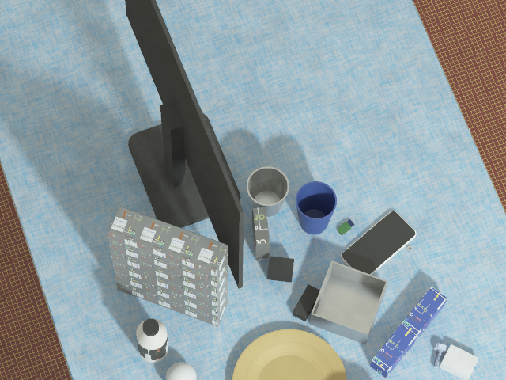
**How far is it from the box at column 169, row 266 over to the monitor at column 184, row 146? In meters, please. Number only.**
0.27

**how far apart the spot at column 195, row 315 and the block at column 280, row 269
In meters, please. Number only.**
0.18

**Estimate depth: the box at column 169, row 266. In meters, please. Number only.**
3.37

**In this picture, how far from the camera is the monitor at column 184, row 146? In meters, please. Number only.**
3.53

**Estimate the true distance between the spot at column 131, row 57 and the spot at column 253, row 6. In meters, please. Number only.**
0.27

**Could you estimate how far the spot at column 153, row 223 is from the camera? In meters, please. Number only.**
3.34

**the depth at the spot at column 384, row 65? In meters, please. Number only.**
3.80

